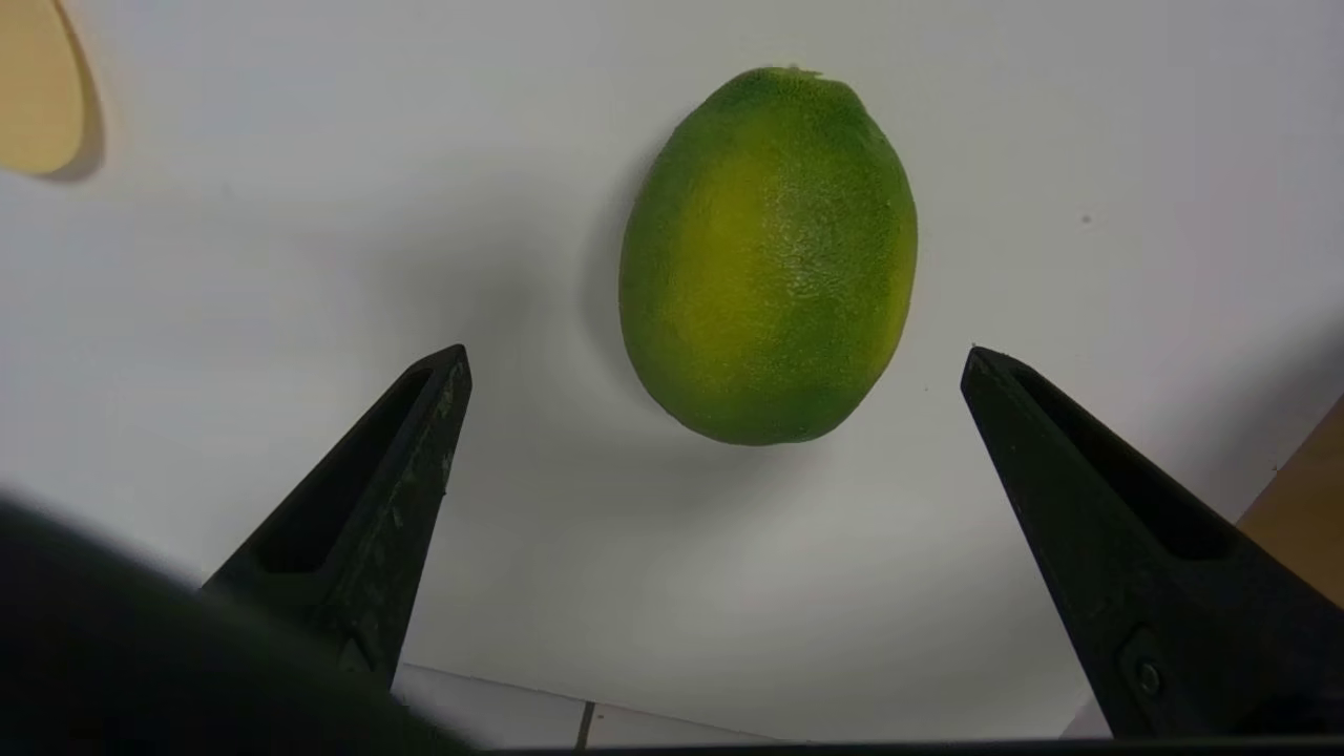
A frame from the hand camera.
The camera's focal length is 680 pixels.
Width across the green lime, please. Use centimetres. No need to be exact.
roughly 6 centimeters
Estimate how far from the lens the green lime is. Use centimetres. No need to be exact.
roughly 13 centimeters
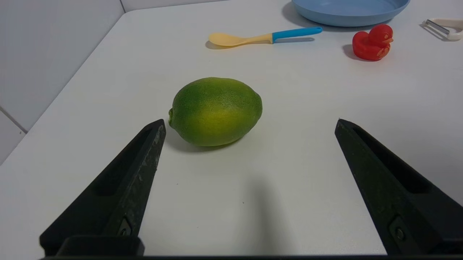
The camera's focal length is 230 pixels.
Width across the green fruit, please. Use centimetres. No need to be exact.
roughly 8 centimeters
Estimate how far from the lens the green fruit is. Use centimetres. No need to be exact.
roughly 19 centimeters
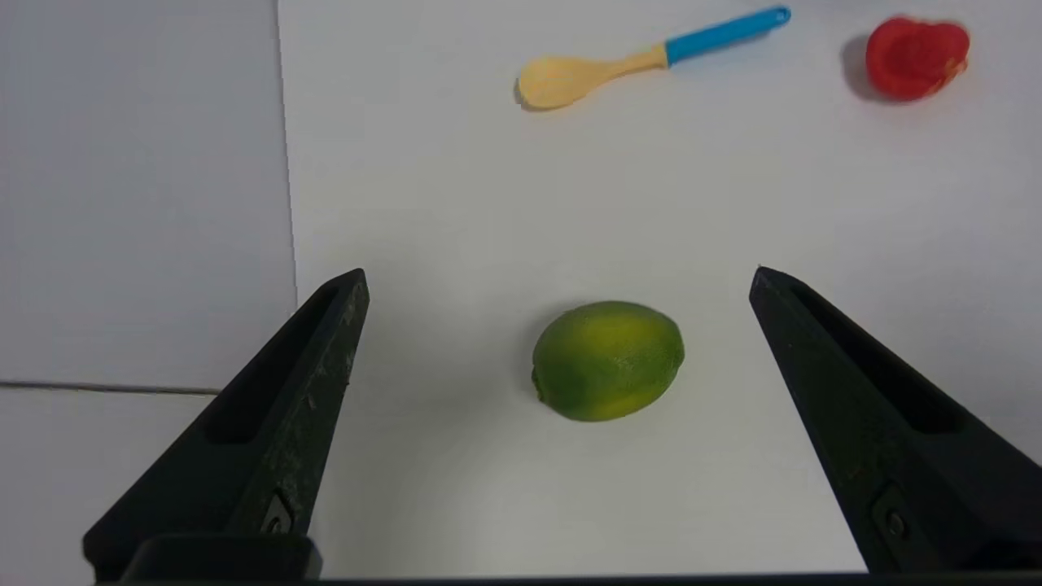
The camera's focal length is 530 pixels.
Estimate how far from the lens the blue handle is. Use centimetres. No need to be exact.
roughly 33 centimeters
